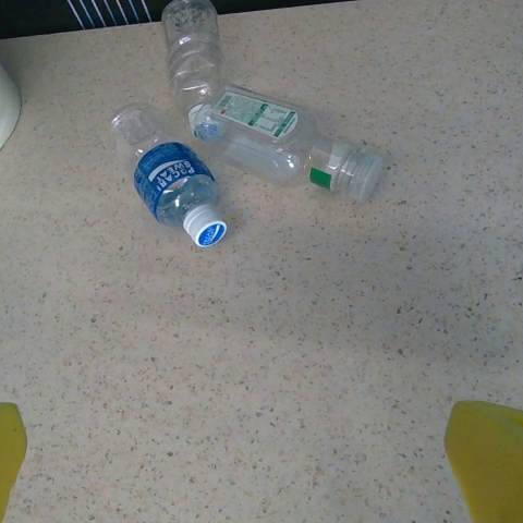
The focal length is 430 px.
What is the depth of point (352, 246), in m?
0.349
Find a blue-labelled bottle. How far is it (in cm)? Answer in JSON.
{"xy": [175, 185], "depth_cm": 34.8}
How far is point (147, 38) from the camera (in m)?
0.559
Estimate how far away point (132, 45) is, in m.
0.560
